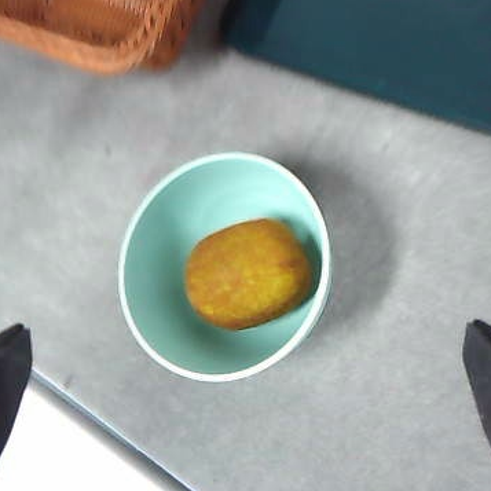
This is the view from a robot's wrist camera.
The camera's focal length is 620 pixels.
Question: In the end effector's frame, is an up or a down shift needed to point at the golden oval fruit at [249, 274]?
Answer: down

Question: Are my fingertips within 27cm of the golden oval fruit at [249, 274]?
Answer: yes

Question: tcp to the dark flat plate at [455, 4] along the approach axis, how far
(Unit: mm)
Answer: around 279mm

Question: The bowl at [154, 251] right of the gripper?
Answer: no

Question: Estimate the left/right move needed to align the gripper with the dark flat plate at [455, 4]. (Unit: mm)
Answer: 123mm to the right

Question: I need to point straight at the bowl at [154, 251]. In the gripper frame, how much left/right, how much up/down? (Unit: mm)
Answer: 53mm to the left and 87mm down

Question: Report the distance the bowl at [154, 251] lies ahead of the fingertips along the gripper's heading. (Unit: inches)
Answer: around 8.5in

